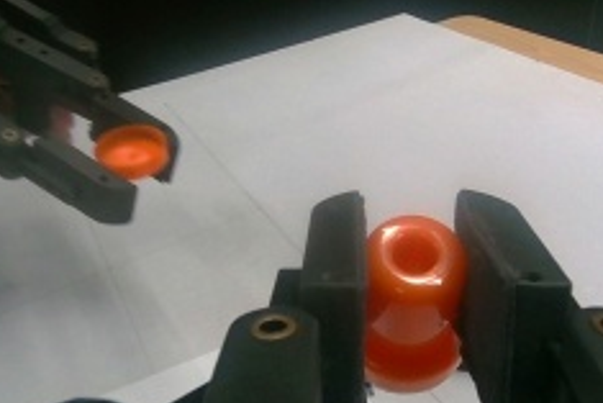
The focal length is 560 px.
(1) If a laser dot intended for the orange nozzle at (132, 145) fell on the orange bottle at (411, 247), would the dot be off to the left or right of where it should be?
Solution: right
(2) Is it true that the orange nozzle is anywhere but the left half of the image?
Solution: no
(3) If a printer prints this photo starting from its bottom edge, which of the orange nozzle or the orange bottle at (411, 247) gets printed first?
Solution: the orange bottle
(4) Suppose you skip the orange bottle at (411, 247) except when it is nearer the camera than the orange nozzle. Do you skip the orange bottle at (411, 247)?
Solution: no
